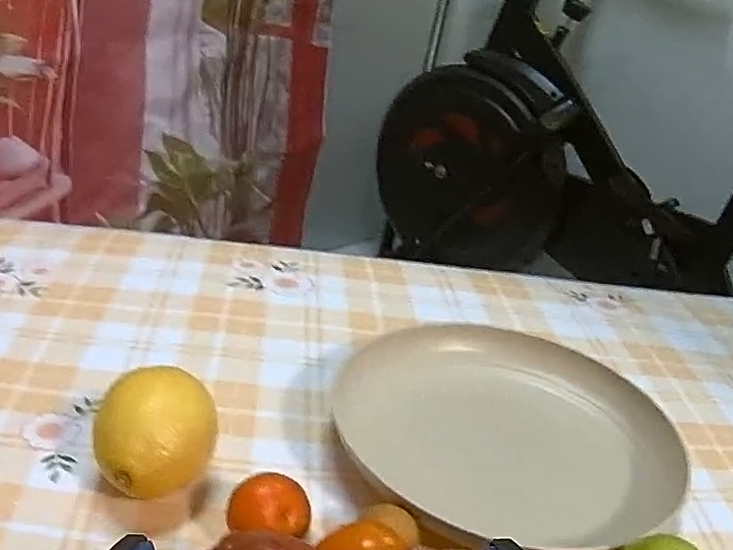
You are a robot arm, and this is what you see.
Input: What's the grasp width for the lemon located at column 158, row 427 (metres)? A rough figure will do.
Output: 0.05
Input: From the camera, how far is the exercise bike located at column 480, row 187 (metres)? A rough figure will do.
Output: 1.46
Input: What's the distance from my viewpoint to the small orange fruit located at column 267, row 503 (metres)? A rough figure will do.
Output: 0.30
